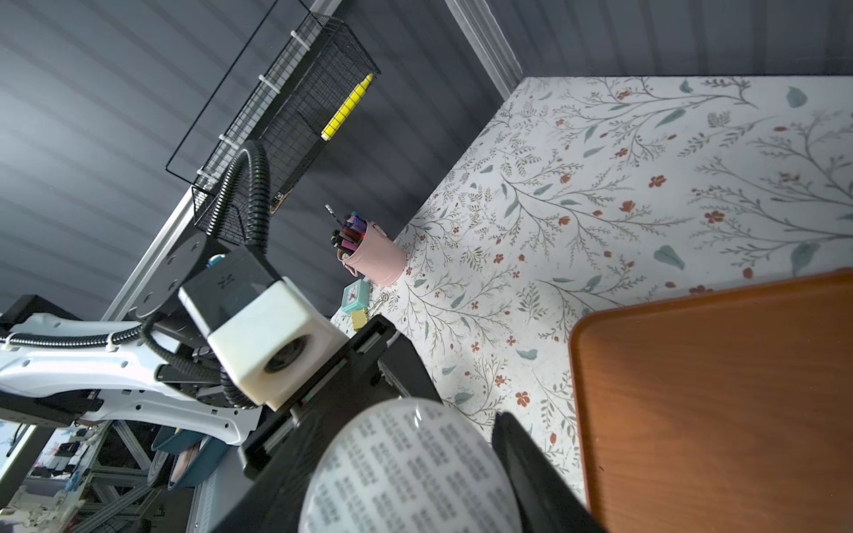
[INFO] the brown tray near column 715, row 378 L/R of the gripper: Right.
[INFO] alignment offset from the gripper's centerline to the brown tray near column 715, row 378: Right 0.25 m, down 0.10 m.
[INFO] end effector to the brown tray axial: 0.12 m.
